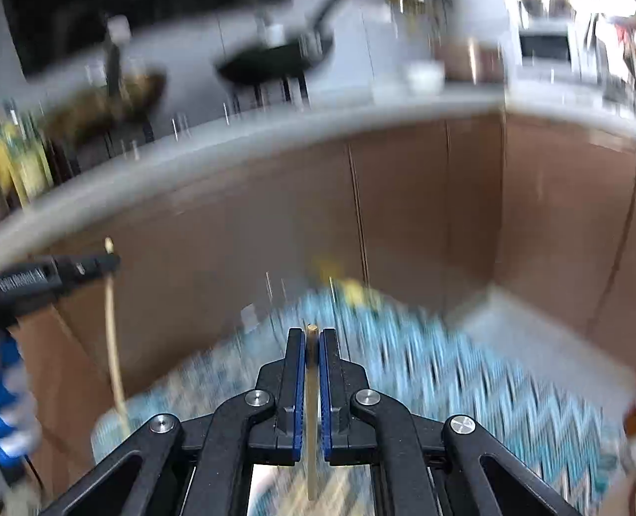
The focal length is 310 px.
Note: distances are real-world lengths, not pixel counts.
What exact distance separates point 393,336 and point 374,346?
1.40 inches

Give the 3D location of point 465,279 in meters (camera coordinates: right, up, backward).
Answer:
(0.485, -0.069, -0.920)

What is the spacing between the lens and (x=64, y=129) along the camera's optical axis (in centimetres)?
41.4

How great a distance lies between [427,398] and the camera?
0.36 m

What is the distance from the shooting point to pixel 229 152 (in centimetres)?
41.2

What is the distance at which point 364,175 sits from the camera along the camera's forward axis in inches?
21.89

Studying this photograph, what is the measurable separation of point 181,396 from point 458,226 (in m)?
0.77

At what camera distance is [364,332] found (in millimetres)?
496

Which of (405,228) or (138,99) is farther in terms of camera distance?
(405,228)

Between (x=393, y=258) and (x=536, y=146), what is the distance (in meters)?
0.57

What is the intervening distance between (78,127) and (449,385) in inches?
31.16

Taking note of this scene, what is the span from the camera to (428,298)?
2.737 ft

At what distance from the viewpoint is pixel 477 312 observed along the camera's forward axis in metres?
1.08

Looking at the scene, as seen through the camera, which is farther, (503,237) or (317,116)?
(503,237)

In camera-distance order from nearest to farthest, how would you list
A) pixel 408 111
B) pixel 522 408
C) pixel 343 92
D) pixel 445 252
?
1. pixel 522 408
2. pixel 408 111
3. pixel 445 252
4. pixel 343 92

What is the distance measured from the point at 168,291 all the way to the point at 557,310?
3.691 ft

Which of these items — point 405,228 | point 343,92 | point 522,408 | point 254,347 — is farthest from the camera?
point 343,92

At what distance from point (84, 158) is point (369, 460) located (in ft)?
2.53

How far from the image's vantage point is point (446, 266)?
0.83 metres

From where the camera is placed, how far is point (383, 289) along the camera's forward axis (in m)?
0.71

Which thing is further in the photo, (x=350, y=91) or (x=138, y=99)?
(x=350, y=91)

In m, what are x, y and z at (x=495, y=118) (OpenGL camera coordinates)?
(0.519, 0.408, -0.717)

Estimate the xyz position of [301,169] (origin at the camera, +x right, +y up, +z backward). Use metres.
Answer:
(-0.027, 0.144, -0.486)
